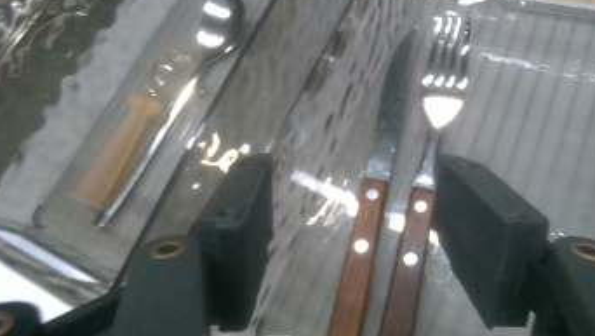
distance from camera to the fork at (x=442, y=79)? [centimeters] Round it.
roughly 22 cm
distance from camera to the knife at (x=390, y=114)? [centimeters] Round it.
roughly 22 cm
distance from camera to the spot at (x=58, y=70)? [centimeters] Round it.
roughly 26 cm
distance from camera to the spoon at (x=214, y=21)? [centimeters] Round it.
roughly 26 cm
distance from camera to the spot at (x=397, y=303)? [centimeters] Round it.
roughly 18 cm
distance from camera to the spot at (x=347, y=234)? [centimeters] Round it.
roughly 21 cm
